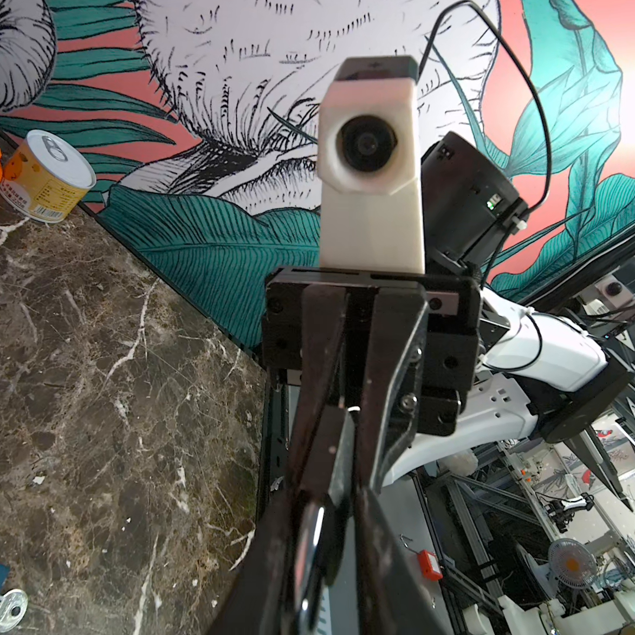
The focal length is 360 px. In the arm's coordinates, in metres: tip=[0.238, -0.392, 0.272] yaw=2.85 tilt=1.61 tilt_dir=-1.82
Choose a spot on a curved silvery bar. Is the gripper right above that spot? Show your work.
Curved silvery bar: at (315, 540)
Spot straight below the gripper: (317, 510)
Error right in the picture ≈ -0.007 m
Error up in the picture ≈ -0.014 m
Picture right, in the arm's axes = (cos(yaw), sin(yaw)) = (cos(2.85), sin(2.85)) = (-0.958, 0.287)
Picture up, in the arm's axes = (-sin(yaw), cos(yaw)) = (-0.287, -0.958)
Move = error right * picture right + error up * picture up = -0.007 * (-0.958, 0.287) + (-0.014) * (-0.287, -0.958) = (0.011, 0.011) m
New position = tip + move = (0.238, -0.392) + (0.011, 0.011) = (0.249, -0.381) m
Length of the move = sqrt(0.011^2 + 0.011^2) = 0.016 m
Lined up (within 0.02 m)? 0.016 < 0.02, so yes
